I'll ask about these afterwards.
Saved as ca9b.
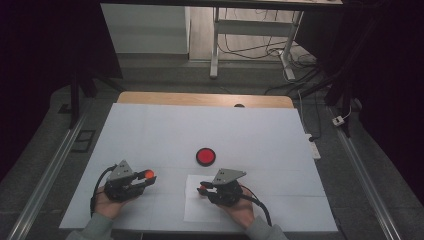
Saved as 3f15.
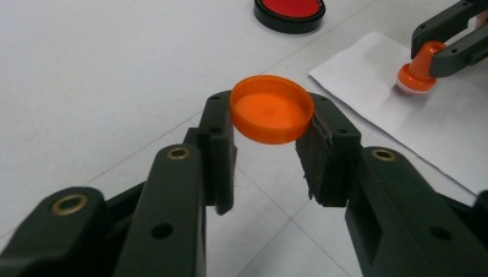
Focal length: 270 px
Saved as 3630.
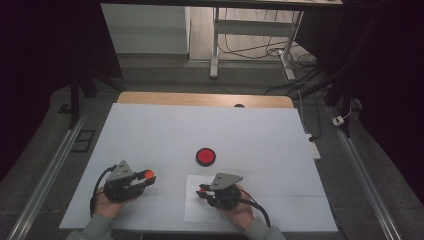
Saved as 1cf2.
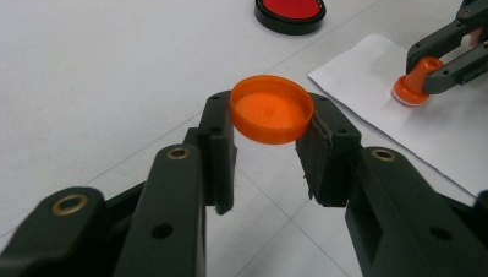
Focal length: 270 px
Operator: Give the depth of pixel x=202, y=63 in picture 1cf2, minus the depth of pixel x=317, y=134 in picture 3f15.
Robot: 12.5cm.
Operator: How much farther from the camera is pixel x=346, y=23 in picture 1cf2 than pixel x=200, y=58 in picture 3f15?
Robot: 5.1cm.
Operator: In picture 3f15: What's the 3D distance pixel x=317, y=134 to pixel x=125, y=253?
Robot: 6.8cm.
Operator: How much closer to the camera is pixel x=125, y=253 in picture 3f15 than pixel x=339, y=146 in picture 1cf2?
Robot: 3.3cm.
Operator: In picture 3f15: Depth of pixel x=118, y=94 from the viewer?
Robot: 19.0cm.
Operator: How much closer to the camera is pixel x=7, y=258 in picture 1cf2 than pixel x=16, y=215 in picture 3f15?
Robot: 9.1cm.
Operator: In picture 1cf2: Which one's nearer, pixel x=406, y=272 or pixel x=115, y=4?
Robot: Pixel x=406, y=272.
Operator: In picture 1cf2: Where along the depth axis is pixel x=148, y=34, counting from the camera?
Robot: 23.2cm.
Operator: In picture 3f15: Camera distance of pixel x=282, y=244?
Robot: 14.0cm.
